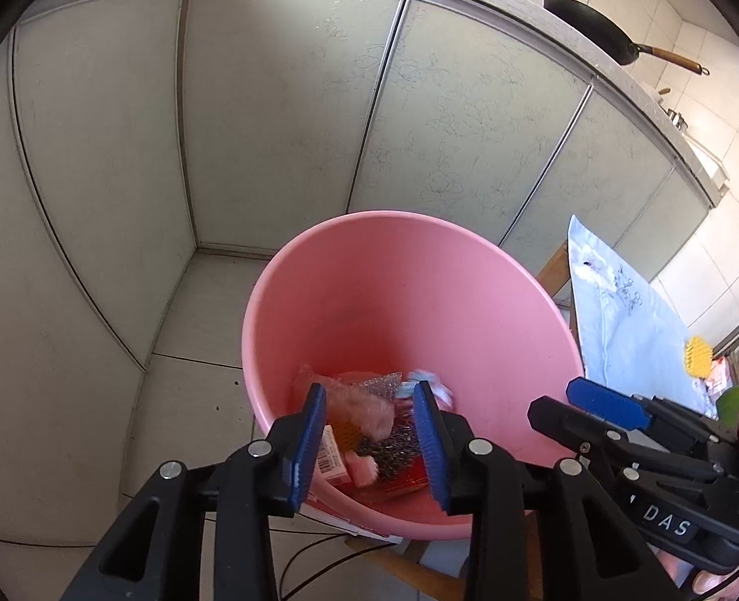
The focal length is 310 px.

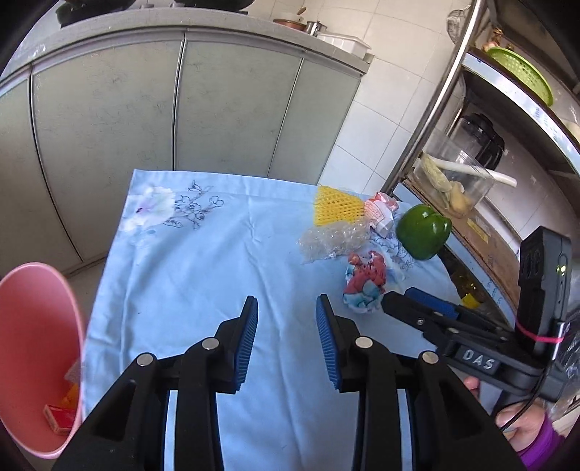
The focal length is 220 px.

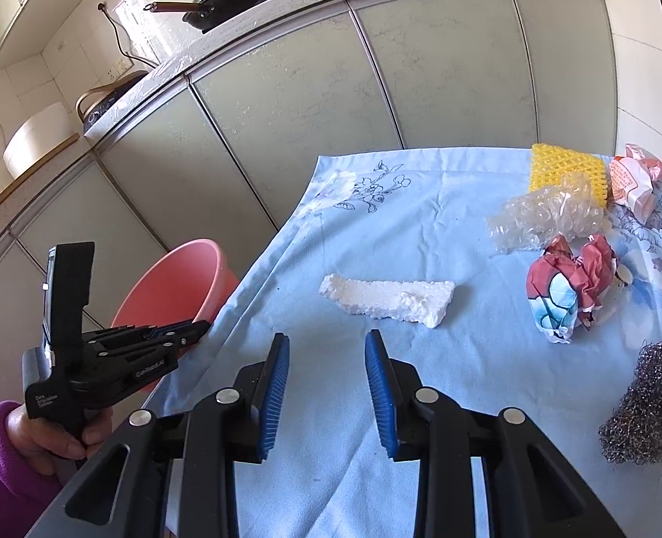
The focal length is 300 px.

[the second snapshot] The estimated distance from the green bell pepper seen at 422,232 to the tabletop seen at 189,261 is 323 mm.
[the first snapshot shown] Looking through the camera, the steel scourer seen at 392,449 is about 237 mm away.
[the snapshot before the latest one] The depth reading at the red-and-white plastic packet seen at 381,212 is 316 mm.
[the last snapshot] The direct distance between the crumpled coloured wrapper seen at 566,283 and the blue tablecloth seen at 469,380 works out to 77 mm.
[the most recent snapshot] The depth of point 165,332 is 215 mm.
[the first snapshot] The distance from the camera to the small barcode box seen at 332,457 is 187 mm.
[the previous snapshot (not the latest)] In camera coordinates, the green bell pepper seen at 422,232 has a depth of 302 mm.
